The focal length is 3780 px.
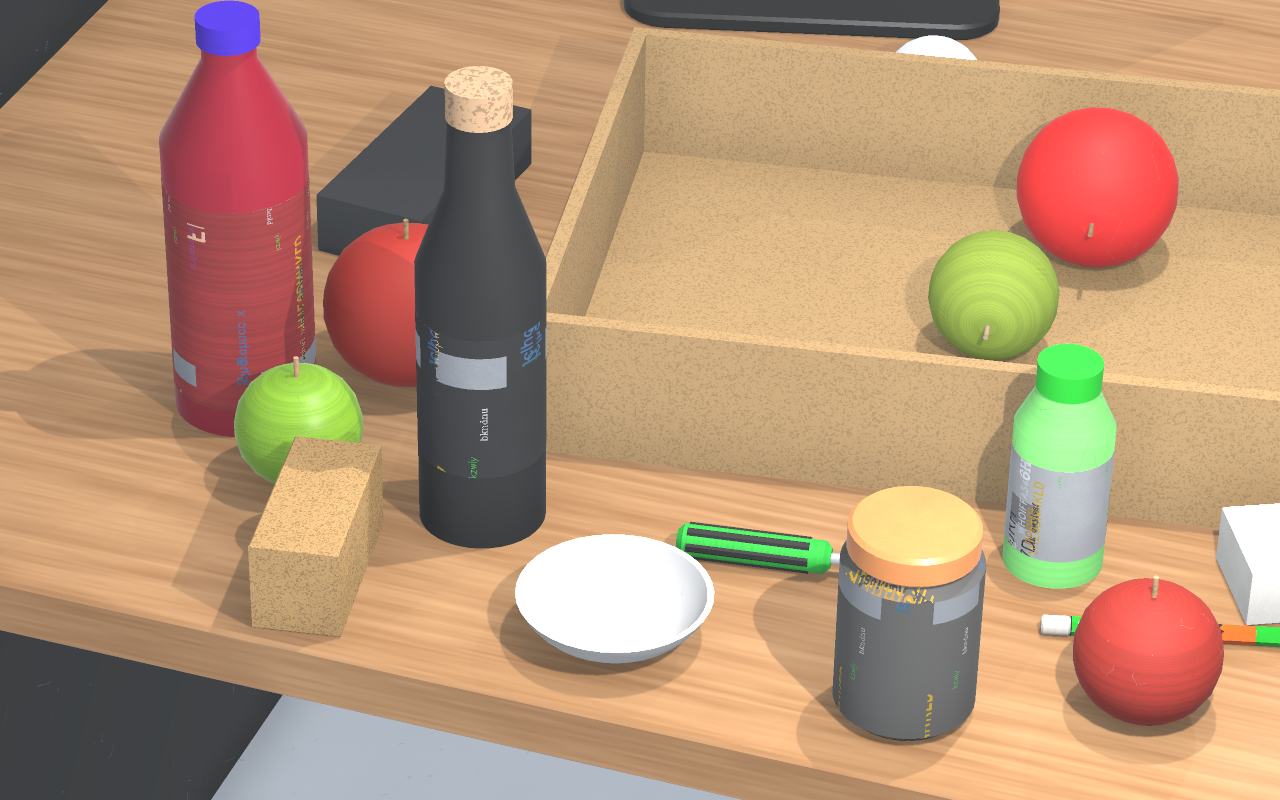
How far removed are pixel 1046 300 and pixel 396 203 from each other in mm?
344

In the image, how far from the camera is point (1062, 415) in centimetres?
170.2

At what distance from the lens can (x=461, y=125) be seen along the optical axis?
1.660 meters

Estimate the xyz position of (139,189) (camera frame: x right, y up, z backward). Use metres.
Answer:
(-0.269, 0.113, -2.035)

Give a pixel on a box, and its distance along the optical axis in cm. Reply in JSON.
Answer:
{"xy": [316, 536], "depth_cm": 169.3}

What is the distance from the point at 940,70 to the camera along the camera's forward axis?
201.2 cm

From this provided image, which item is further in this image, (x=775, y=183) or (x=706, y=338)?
(x=775, y=183)

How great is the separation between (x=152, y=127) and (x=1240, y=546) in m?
0.691

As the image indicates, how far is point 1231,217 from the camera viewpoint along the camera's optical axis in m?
2.022

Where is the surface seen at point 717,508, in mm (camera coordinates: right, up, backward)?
(37, -52, -1795)

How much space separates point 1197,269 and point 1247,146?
0.255 feet

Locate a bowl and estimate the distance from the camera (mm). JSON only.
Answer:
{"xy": [614, 597], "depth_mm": 1728}

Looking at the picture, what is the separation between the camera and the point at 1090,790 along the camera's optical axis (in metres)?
1.625

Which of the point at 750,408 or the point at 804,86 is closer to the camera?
the point at 750,408

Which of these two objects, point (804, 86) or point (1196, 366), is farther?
point (804, 86)

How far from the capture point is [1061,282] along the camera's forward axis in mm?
1965

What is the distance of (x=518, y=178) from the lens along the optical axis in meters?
2.051

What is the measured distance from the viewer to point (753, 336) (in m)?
1.783

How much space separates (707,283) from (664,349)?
0.176 metres
